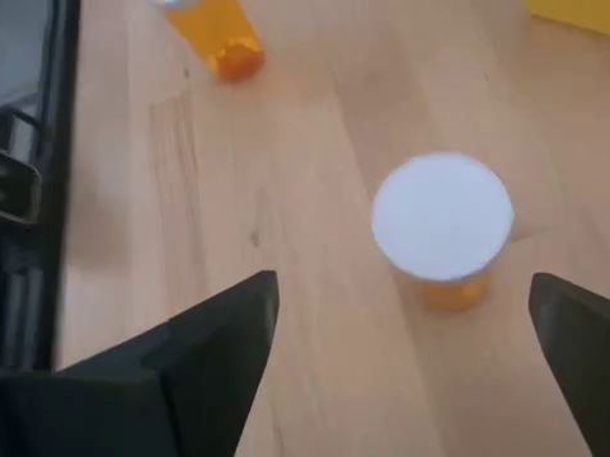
Q: If pixel size alone were used to judge real size, would that method overestimate or underestimate the bottle @ (209, 20) relative to the white cap @ (442, 216)?
A: underestimate
Q: If the robot finishes with the white cap @ (442, 216) and moves on to the bottle @ (209, 20), is its sideways motion in the image to the left or right?
A: left
Q: To separate the bottle @ (209, 20) from the white cap @ (442, 216) by inserting the gripper between them, on which side of the bottle @ (209, 20) does it enter in the image, left or right?
A: right
Q: Suppose a depth sensor read the bottle @ (209, 20) as exactly as far away as the white cap @ (442, 216), and the reading for the white cap @ (442, 216) was accurate. Was the reading for the bottle @ (209, 20) too high or too low?
A: too low
